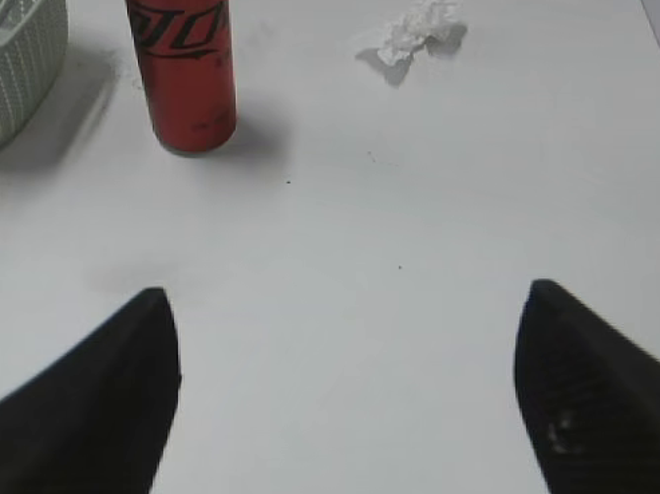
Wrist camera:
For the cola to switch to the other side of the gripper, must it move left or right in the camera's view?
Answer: right
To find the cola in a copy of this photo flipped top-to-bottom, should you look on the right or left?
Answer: left
